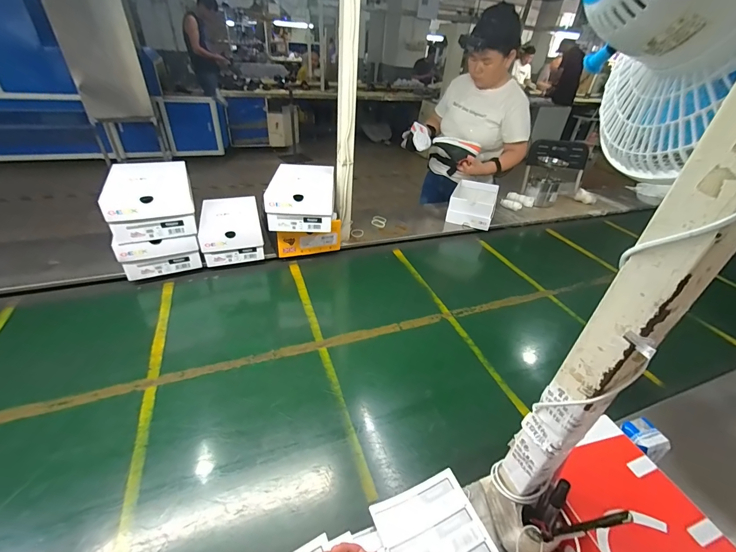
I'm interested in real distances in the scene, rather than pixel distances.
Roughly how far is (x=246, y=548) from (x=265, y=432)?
0.171 m

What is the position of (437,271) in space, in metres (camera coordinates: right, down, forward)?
(0.311, -0.020, 1.445)

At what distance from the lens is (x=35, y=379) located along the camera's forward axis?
0.707m

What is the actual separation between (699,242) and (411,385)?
0.559 m

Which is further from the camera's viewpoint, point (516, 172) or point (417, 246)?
point (516, 172)

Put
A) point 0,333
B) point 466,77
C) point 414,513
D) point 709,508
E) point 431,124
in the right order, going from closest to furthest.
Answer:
point 414,513 < point 709,508 < point 0,333 < point 466,77 < point 431,124

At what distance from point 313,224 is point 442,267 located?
709 millimetres

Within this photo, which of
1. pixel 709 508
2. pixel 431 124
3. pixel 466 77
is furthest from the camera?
pixel 431 124

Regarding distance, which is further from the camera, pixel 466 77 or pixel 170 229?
pixel 466 77

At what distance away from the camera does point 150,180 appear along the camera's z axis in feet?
2.950

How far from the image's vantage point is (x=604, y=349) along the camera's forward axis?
0.290 meters

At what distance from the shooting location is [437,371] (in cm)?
72.0

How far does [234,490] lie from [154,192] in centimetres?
74.6

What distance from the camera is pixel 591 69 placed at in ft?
0.932

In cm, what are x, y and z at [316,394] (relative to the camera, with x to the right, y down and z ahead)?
(-10.3, 23.9, 65.3)

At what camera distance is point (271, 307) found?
104.2cm

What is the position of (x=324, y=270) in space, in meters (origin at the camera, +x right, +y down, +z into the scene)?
(-0.144, -0.018, 1.081)

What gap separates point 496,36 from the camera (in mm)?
1180

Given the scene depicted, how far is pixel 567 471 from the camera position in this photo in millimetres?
488

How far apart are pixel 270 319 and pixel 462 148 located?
1.041 meters

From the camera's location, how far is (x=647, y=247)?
9.61 inches

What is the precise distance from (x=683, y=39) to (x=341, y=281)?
952 millimetres
